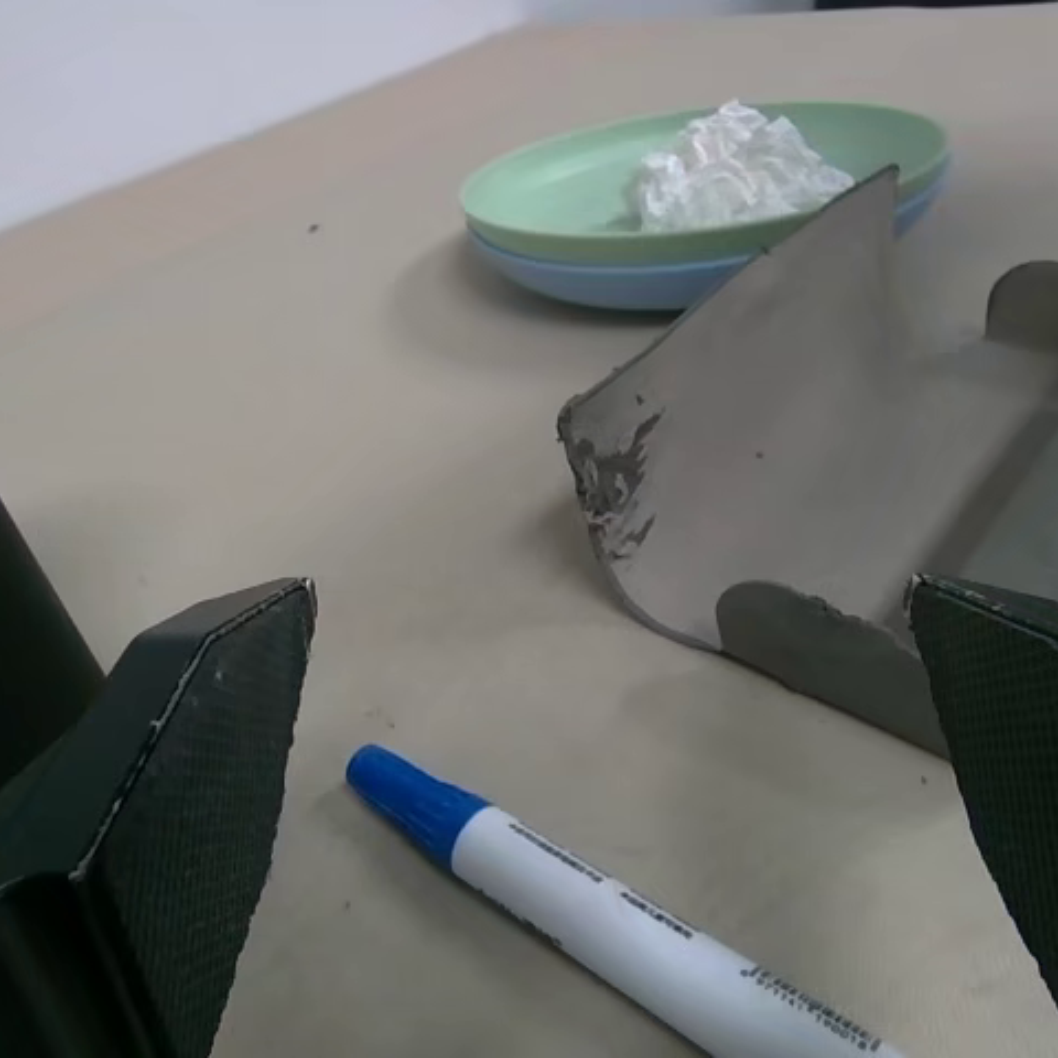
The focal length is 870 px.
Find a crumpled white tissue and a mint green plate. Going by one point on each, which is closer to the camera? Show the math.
Crumpled white tissue: at (735, 157), depth ≈ 30.2 cm
Mint green plate: at (569, 186), depth ≈ 39.3 cm
Depths: 30.2 < 39.3
Closer to the camera: crumpled white tissue
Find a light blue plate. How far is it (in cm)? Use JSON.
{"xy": [657, 274], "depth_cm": 27.1}
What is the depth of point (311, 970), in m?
0.131
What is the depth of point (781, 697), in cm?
15.6
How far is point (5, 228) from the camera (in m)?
0.572
